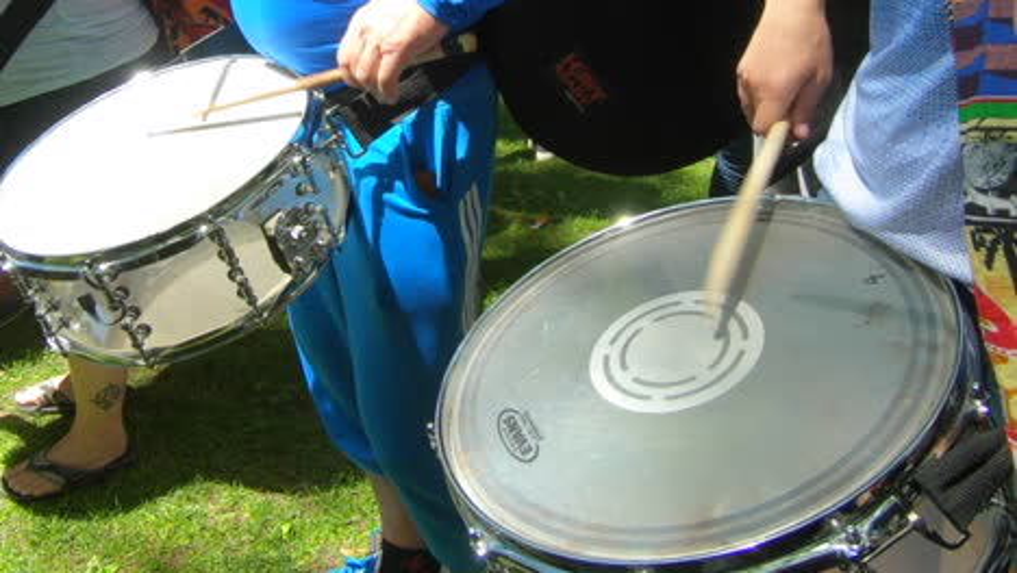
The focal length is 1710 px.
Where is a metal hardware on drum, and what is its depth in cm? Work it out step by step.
Pixel: (233, 265)
Endpoints: (209, 220), (261, 317)
Size in pixels = sqrt((261 - 209)^2 + (317 - 220)^2) = 110 px
True size: about 10.5 cm
Distance = focal length * true size / size in pixels = 1710 * 10.5 / 110 = 163.2 cm
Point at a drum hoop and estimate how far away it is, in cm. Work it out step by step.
Pixel: (752, 543)
Endpoints: (435, 413), (957, 400)
Size in pixels = sqrt((957 - 435)^2 + (413 - 400)^2) = 522 px
True size: about 39.7 cm
Distance = focal length * true size / size in pixels = 1710 * 39.7 / 522 = 130.1 cm
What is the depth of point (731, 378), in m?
1.423
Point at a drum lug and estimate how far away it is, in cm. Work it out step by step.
Pixel: (116, 307)
Endpoints: (85, 263), (151, 363)
Size in pixels = sqrt((151 - 85)^2 + (363 - 263)^2) = 120 px
True size: about 11.6 cm
Distance = focal length * true size / size in pixels = 1710 * 11.6 / 120 = 165.3 cm
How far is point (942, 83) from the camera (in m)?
1.334
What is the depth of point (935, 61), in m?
1.333
